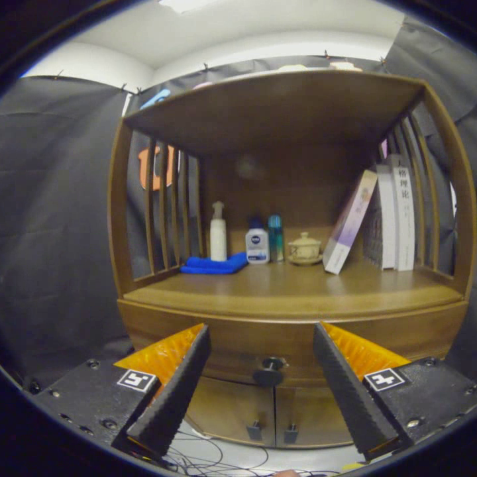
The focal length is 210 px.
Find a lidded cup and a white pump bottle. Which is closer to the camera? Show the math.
Lidded cup: at (304, 249), depth ≈ 48.9 cm
White pump bottle: at (218, 235), depth ≈ 55.8 cm
Comparison: 48.9 < 55.8
Closer: lidded cup
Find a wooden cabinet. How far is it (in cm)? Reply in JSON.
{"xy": [293, 318], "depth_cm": 23.5}
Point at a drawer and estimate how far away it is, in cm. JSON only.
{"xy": [273, 344], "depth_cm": 22.7}
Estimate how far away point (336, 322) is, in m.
0.216
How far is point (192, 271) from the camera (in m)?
0.460
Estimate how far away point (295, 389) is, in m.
0.224
